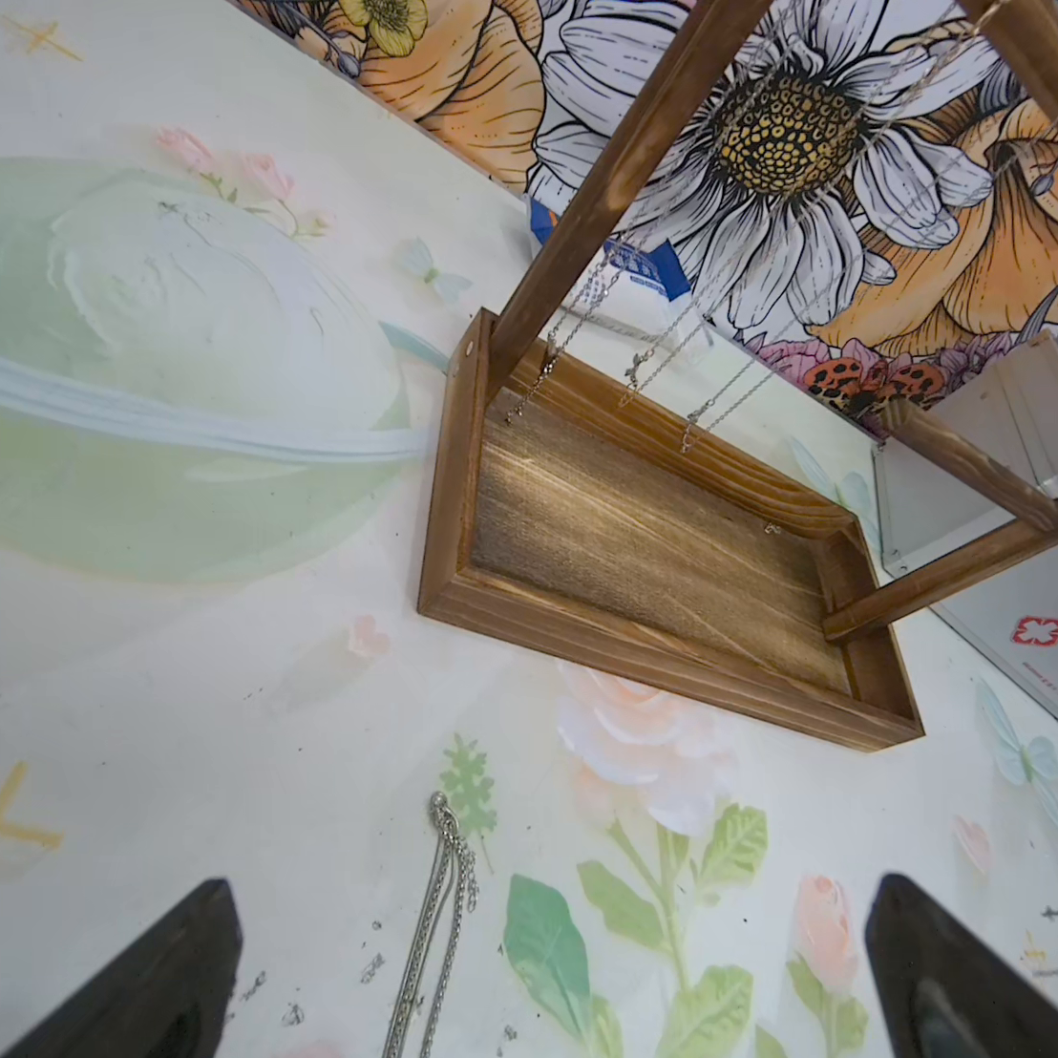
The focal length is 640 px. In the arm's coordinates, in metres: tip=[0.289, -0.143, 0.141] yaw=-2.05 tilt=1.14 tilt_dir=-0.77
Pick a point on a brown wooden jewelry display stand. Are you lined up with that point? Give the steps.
Brown wooden jewelry display stand: at (654, 562)
Where the gripper would land if lowered straight down: (316, 964)
Gap right in the image ≈ 0.150 m
Gap up in the image ≈ 0.187 m
Image right, in the arm's axes = (cos(yaw), sin(yaw)) = (cos(-2.05), sin(-2.05)) = (-0.461, -0.887)
Image up, in the arm's axes = (-sin(yaw), cos(yaw)) = (0.887, -0.461)
Move = gap right · image right + gap up · image up = 0.150 · (-0.461, -0.887) + 0.187 · (0.887, -0.461) = (0.097, -0.219) m
New position = tip + move = (0.289, -0.143) + (0.097, -0.219) = (0.386, -0.362) m
Distance to move = √(0.097² + (-0.219)²) = 0.240 m
Lined up (within 0.02 m)? 0.240 ≥ 0.02, so no
